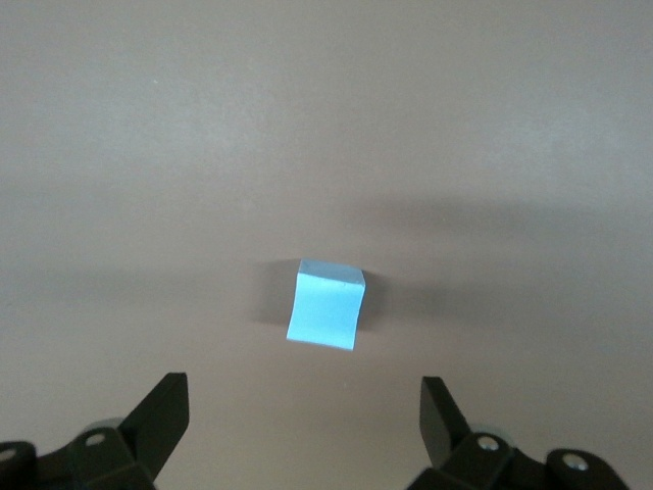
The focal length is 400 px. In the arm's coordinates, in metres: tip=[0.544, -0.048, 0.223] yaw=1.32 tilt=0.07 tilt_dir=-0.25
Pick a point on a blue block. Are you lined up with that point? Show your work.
Blue block: at (330, 290)
Spot straight below the gripper: (317, 291)
Error right in the picture ≈ 0.010 m
Error up in the picture ≈ 0.002 m
Picture right, in the arm's axes = (cos(yaw), sin(yaw)) = (cos(1.32), sin(1.32)) = (0.248, 0.969)
Picture up, in the arm's axes = (-sin(yaw), cos(yaw)) = (-0.969, 0.248)
Move = error right * picture right + error up * picture up = 0.010 * (0.248, 0.969) + 0.002 * (-0.969, 0.248) = (0.001, 0.010) m
New position = tip + move = (0.544, -0.048) + (0.001, 0.010) = (0.545, -0.038) m
Length of the move = sqrt(0.001^2 + 0.010^2) = 0.010 m
Lined up (within 0.02 m)? 0.010 < 0.02, so yes
